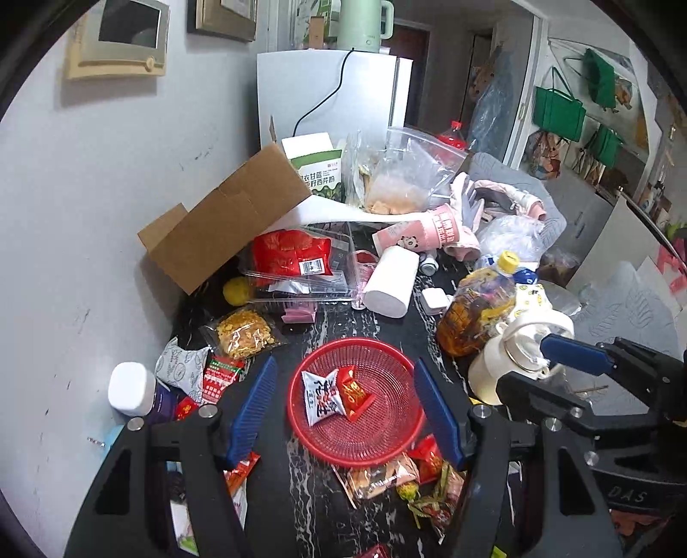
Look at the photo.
[INFO] depth at the point at 244,219: 31.3 centimeters
[INFO] Euclidean the point at 363,260–the point at 440,125: 306.7 centimeters
[INFO] depth reading for the point at 363,260: 56.0 centimeters
[INFO] depth at the point at 440,125: 261.3 centimeters
[INFO] the point at 194,219–the point at 349,404 distance: 32.2 centimeters
[INFO] the point at 157,325 distance from viewpoint: 38.5 centimeters
[INFO] the point at 194,219 camera distance: 28.8 centimeters
[INFO] camera depth of the point at 349,404: 34.4 centimeters
